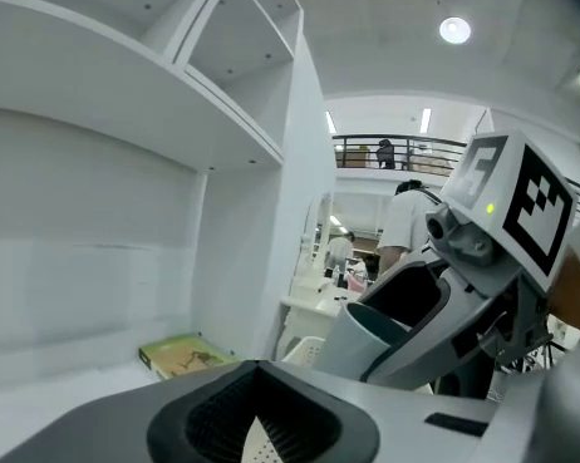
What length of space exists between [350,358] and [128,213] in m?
0.465

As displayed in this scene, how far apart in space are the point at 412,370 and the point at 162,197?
1.727ft

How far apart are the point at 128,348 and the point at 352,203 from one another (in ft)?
14.993

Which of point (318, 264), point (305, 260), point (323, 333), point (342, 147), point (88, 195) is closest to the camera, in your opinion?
point (88, 195)

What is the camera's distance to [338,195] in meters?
4.127

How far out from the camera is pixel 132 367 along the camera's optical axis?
0.852 feet

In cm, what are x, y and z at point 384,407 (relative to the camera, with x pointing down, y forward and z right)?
(5.8, 4.7, 3.6)

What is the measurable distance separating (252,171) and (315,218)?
0.980m

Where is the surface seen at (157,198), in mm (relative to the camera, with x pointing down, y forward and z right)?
(-91, 391, -311)

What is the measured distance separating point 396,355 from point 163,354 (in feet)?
1.526

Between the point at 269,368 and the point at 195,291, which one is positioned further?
the point at 195,291

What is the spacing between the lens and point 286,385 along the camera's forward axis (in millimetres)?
69

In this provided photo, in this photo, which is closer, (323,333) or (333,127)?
(323,333)

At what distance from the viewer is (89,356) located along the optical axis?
0.651 ft

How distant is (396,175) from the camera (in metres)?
3.619

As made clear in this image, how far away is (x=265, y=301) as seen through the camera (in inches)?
16.00

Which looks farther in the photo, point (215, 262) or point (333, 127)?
point (333, 127)

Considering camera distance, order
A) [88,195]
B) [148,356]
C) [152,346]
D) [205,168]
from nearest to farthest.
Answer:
[88,195]
[148,356]
[152,346]
[205,168]

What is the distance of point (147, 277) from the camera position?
36.6 cm

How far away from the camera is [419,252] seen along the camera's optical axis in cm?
17.5

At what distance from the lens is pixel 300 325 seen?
1.082 meters

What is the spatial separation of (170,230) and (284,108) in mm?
407

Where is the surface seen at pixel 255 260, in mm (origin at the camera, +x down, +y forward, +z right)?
(64, 418, -77)
